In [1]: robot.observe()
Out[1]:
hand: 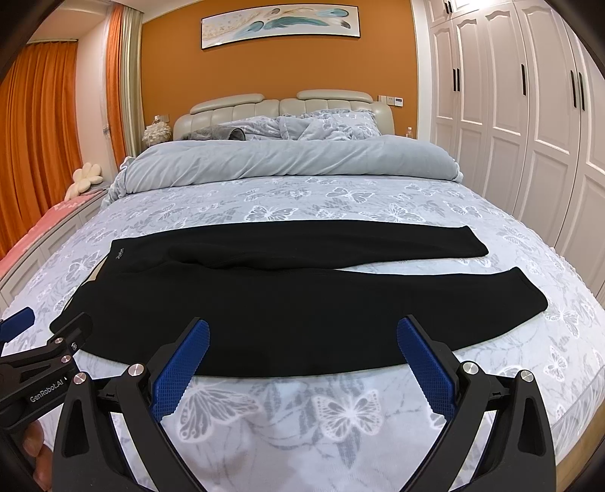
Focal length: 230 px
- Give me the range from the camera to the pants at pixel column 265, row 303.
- Estimated at 0.320 m.
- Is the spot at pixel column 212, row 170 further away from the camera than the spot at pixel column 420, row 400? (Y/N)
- Y.
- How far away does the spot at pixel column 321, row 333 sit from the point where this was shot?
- The camera is 0.277 m from the spot at pixel column 321, row 333.
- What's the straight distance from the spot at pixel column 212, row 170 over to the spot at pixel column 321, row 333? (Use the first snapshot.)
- About 0.918 m, straight-line.
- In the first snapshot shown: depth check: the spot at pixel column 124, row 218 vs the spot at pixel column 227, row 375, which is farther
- I think the spot at pixel column 124, row 218.
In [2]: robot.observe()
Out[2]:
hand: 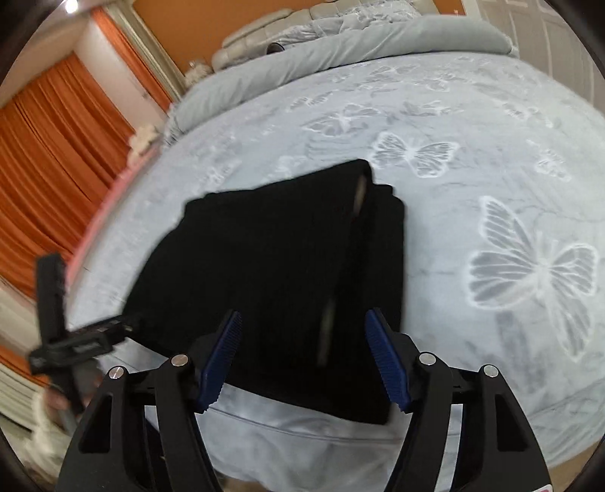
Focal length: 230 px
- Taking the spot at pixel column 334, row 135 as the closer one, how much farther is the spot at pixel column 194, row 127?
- About 0.694 m.
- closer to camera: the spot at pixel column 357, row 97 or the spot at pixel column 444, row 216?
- Pretty sure it's the spot at pixel column 444, row 216.
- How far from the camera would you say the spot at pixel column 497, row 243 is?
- Somewhere near 0.144 m.
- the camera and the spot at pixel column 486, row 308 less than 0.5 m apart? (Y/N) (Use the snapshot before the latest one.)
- Y.
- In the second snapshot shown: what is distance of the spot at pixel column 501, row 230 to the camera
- It's about 0.147 m away.
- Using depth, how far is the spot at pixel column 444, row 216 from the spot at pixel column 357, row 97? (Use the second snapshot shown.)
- I'd say 0.375 m.
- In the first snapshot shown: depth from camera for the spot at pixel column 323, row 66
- It's about 1.571 m away.
